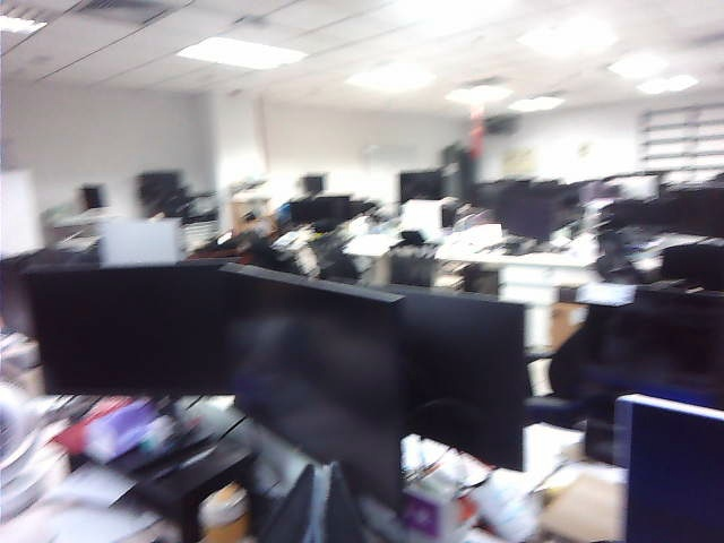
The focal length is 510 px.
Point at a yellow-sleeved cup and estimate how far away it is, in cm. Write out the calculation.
Location: (224, 509)
Opposite edges: (199, 513), (249, 513)
Size in the image = 249 - 199 = 50 px
True size ≈ 9.9 cm
Distance from the camera = focal length × true size / size in the image = 510 × 9.9 / 50 = 101.0 cm
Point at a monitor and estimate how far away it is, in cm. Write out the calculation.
Location: (460, 338)
Opposite edges: (448, 444), (460, 294)
Size in the image = √((460 - 448)² + (444 - 294)²) = 150 px
True size ≈ 30.9 cm
Distance from the camera = focal length × true size / size in the image = 510 × 30.9 / 150 = 105.1 cm
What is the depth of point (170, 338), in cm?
124.1
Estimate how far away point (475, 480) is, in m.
1.043
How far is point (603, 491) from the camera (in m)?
0.972
